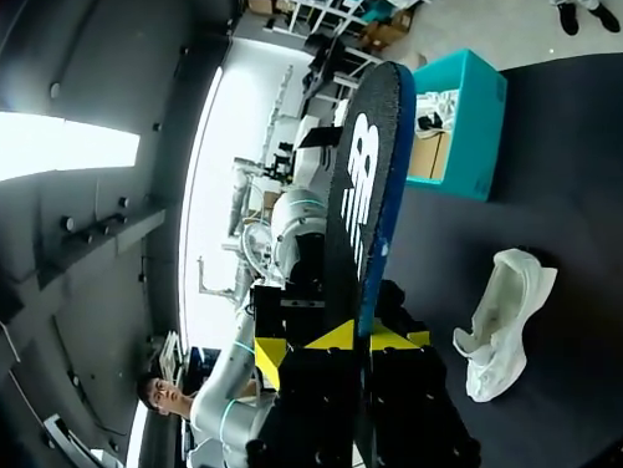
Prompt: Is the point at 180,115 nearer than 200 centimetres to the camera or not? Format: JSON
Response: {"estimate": false}

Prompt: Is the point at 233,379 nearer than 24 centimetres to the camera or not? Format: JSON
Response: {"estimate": false}

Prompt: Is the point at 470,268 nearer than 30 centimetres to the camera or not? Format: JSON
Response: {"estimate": false}

